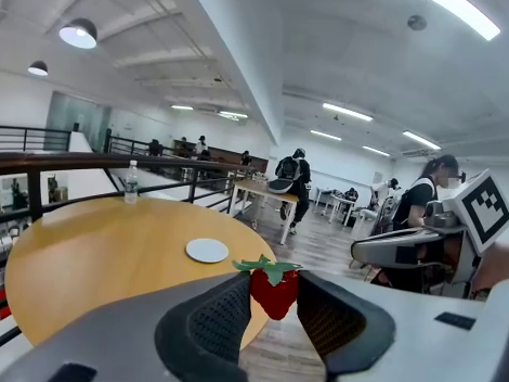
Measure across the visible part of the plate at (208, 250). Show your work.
Actual size ≈ 16.1 cm
Endpoints: (185, 250), (229, 250)
Apparent size = 229 - 185 = 44 px
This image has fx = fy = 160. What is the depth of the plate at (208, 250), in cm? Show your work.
Depth = focal length * actual size / apparent size = 160 * 16.1 / 44 = 58.5 cm
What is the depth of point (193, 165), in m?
1.49
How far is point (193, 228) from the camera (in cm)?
71.5
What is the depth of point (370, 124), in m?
5.04
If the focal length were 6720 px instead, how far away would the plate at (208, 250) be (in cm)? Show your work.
Depth = focal length * actual size / apparent size = 6720 * 16.1 / 44 = 2458.9 cm
